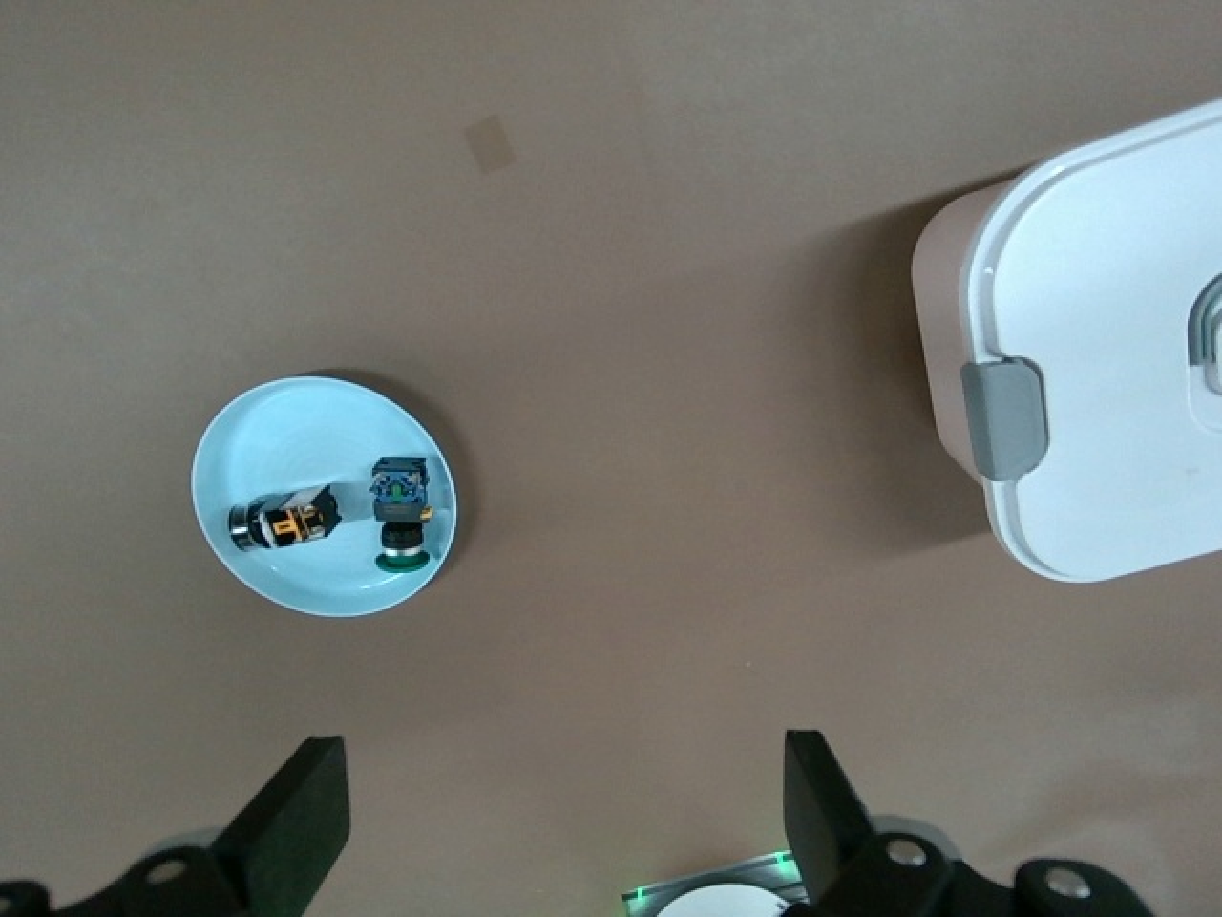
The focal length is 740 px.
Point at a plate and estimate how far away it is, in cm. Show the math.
Position in the image: (289, 430)
Endpoints: (231, 403), (419, 591)
Size in the image = √((419 - 231)² + (591 - 403)²) = 266 px
Real size ≈ 18.5 cm
Depth = focal length · real size / size in the image = 740 · 18.5 / 266 = 51.5 cm
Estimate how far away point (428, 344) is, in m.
0.508
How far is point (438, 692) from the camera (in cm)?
60.2
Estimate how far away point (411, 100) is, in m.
0.455
